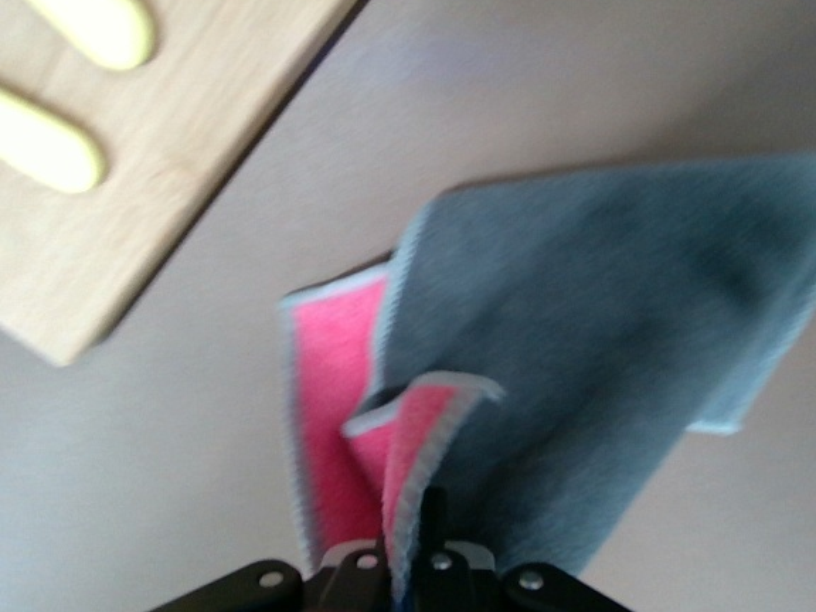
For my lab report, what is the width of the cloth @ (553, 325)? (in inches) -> 5.0
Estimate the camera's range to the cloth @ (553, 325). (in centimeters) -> 19.6
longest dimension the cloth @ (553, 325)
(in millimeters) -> 194
